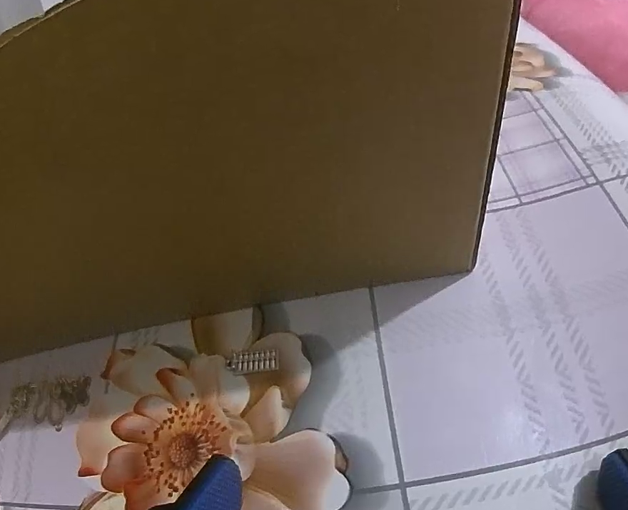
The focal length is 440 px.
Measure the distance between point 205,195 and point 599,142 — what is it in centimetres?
17.1

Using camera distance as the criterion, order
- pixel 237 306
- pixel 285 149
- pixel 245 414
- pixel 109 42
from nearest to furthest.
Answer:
pixel 109 42 → pixel 285 149 → pixel 245 414 → pixel 237 306

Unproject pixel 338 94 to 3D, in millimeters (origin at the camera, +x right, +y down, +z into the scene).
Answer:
(4, -37, 96)

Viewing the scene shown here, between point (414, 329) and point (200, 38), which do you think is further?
point (414, 329)

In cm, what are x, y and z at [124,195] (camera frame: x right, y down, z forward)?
(-5.2, -1.8, 11.2)

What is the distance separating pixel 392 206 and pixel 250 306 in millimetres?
63

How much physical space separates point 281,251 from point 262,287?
0.019 metres

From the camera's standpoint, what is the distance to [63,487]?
0.121 metres

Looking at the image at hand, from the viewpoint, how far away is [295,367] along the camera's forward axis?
0.444ft

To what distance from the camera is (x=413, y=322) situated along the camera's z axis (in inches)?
5.42

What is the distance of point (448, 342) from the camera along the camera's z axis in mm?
130

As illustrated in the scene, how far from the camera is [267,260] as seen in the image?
0.137 metres

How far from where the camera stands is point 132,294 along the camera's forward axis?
0.144 m

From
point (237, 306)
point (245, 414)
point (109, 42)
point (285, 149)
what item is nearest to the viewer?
point (109, 42)

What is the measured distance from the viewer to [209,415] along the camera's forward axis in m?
0.130

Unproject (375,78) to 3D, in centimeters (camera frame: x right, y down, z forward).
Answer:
(1.2, -4.0, 9.3)

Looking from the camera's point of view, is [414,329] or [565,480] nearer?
[565,480]

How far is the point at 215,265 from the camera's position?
13.7cm

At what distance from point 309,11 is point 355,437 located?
108 millimetres

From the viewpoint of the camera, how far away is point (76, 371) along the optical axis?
0.505 ft

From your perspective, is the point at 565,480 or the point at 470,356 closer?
the point at 565,480

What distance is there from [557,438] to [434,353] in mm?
46

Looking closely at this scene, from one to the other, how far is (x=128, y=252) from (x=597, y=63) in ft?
0.987
